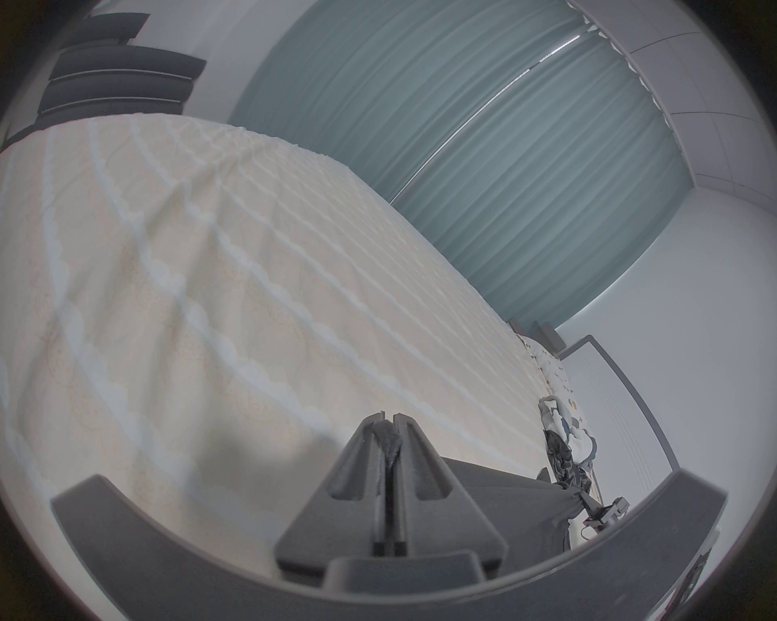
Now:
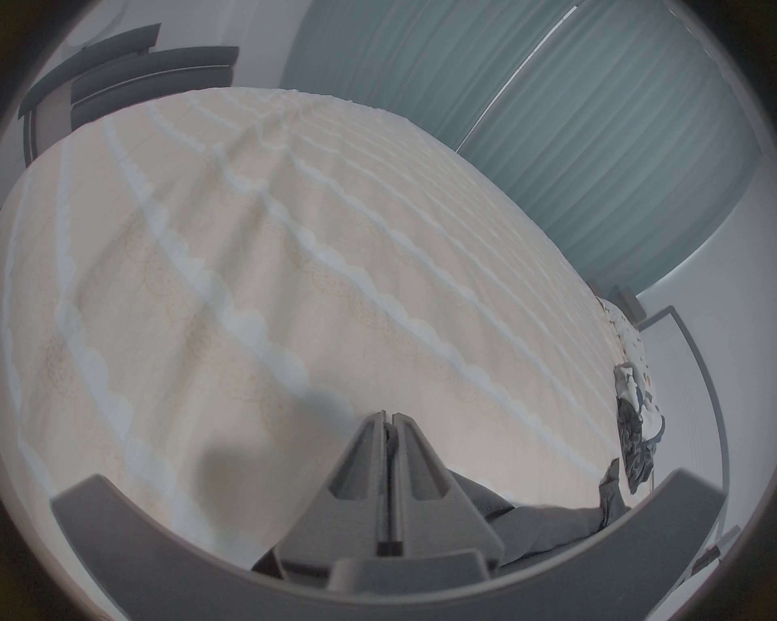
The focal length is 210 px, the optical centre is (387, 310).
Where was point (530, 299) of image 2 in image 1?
[452, 363]
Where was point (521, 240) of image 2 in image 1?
[447, 296]
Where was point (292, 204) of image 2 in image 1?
[210, 299]
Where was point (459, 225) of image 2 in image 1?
[385, 297]
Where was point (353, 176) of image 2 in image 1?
[280, 250]
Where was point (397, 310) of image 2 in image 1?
[319, 417]
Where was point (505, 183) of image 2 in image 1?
[435, 231]
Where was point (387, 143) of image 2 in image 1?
[324, 198]
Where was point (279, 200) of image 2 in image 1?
[196, 294]
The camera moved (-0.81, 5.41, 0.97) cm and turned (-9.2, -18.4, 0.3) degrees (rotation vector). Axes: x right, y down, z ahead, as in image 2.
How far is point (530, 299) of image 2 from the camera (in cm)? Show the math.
Match in image 1: (452, 363)
Lens distortion: too large to triangulate
Depth by eye ≈ 28.7 cm
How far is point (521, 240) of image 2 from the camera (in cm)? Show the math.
Match in image 1: (447, 296)
Lens distortion: too large to triangulate
Depth by eye ≈ 46.0 cm
